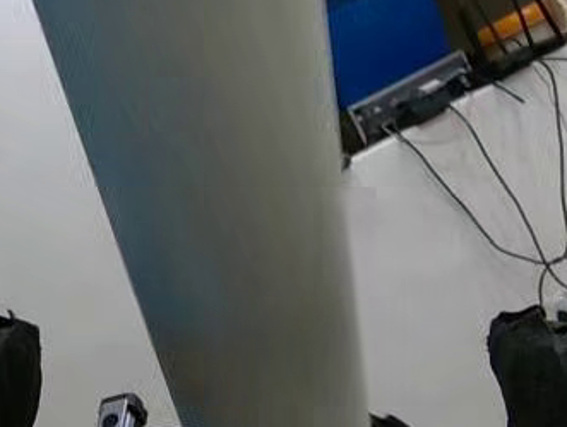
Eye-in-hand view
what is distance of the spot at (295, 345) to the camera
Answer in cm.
13.8
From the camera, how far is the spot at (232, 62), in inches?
4.6
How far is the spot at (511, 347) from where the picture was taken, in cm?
10.3
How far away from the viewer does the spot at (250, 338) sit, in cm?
13.3
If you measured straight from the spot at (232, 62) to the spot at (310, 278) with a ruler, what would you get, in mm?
40
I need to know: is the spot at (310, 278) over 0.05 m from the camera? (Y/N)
Y.
